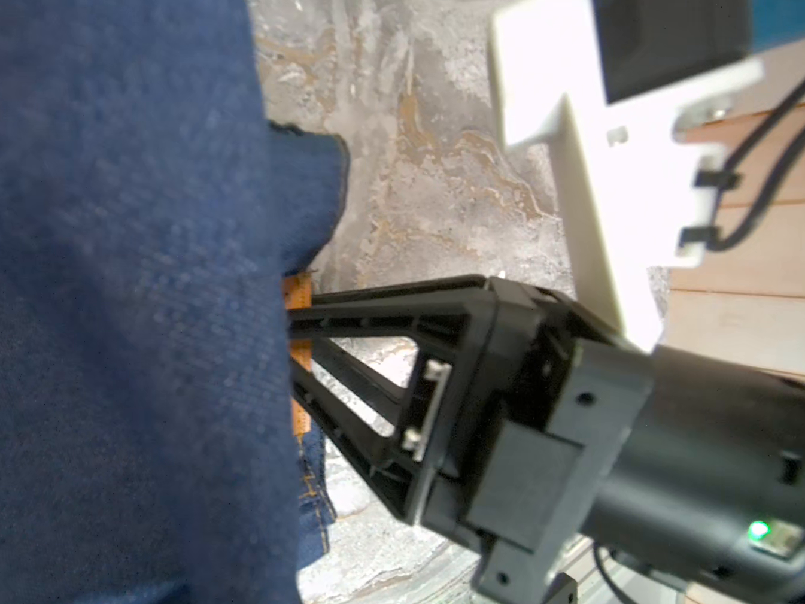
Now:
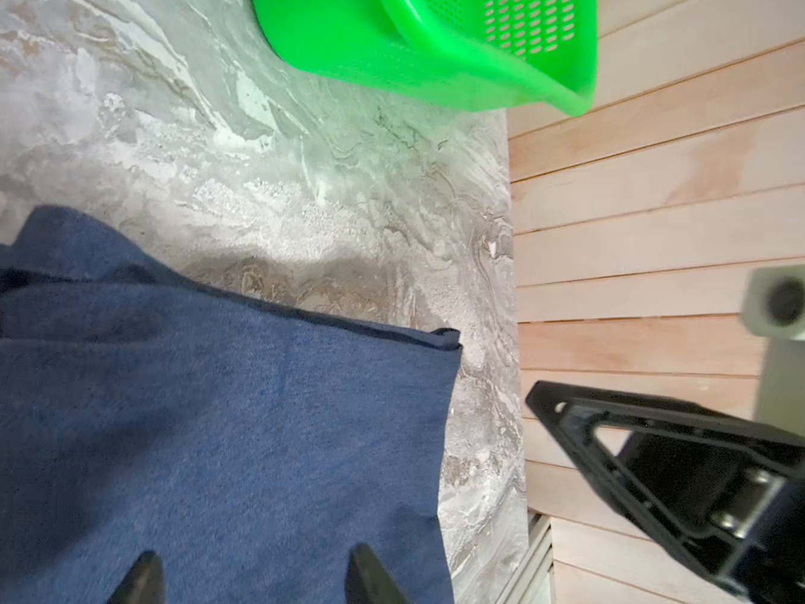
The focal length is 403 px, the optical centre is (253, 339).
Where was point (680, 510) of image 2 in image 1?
moved
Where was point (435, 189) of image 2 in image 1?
out of view
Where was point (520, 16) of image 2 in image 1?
out of view
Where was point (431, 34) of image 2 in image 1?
out of view
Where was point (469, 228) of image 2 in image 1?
out of view
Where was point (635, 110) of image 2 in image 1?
out of view
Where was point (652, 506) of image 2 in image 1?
moved
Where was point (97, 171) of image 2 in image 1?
out of view
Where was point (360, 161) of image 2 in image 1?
out of view
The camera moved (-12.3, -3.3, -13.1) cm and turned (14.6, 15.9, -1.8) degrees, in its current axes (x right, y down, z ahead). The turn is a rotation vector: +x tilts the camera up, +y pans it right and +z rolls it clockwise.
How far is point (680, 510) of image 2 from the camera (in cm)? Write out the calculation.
Match in image 1: it moved, so can't triangulate
Depth ~ 18.1 cm
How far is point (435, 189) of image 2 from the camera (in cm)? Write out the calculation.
Match in image 1: out of view, so can't triangulate
Depth ~ 37.6 cm
